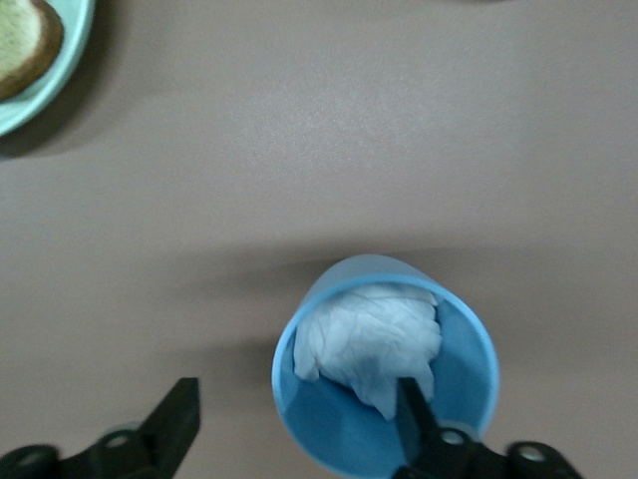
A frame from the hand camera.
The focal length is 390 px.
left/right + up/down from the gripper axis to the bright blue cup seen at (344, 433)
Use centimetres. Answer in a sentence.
Move the gripper 2.1 cm to the right and 2.8 cm down.
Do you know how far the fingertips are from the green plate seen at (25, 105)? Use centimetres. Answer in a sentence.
It measures 19.7 cm.
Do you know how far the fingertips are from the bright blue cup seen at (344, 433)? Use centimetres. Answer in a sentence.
It measures 3.8 cm.
